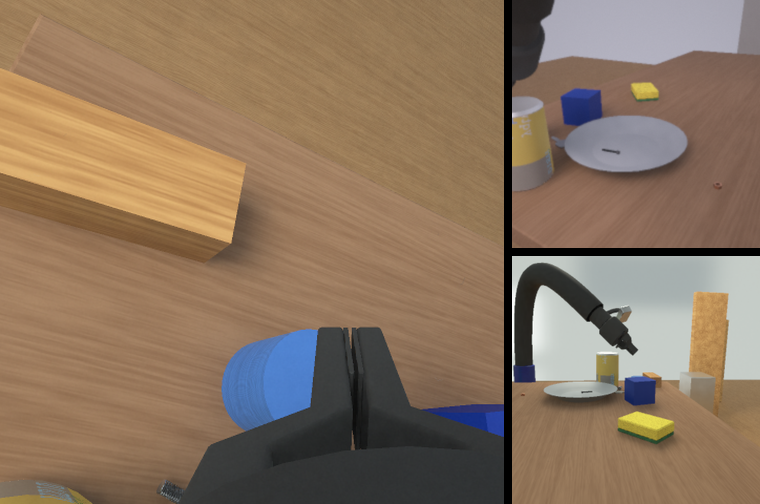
<question>In the end effector frame, what up/down move lines me up with the block at (97, 170)?</question>
<answer>up 3.3 centimeters</answer>
<question>From where this photo was taken, how far away is the block at (97, 170)?</question>
<answer>~18.8 centimeters</answer>
<question>how far ahead along the gripper direction is the cylinder at (270, 378)</question>
<answer>~5.2 centimeters</answer>
<question>camera image wise should i go up or down to be aiming at the cylinder at (270, 378)</question>
<answer>down</answer>
<question>Lateral offset direction of the cylinder at (270, 378) relative to the TCP: left or right?</question>
<answer>left</answer>
<question>Tell me which way, left or right, the TCP should go for the block at (97, 170).</question>
<answer>left</answer>
